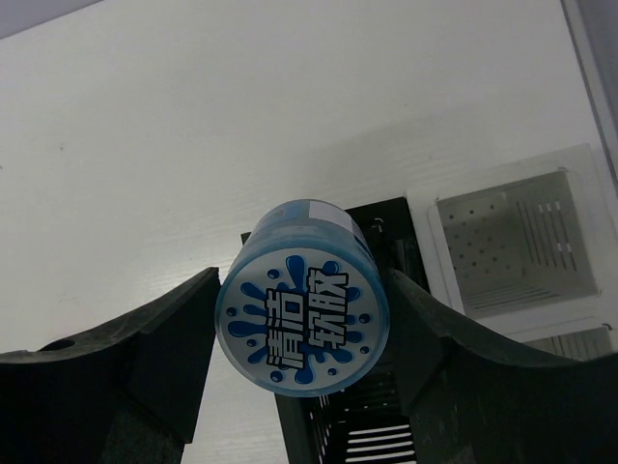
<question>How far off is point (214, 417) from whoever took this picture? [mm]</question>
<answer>381 millimeters.</answer>
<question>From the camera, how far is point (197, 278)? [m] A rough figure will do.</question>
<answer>Maybe 0.13 meters.</answer>
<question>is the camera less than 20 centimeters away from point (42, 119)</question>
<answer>no</answer>
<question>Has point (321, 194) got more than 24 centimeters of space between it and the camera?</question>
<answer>yes</answer>
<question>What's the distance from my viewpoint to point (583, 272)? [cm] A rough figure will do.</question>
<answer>22 centimeters or so.</answer>
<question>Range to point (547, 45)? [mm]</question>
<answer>Close to 340 millimeters.</answer>
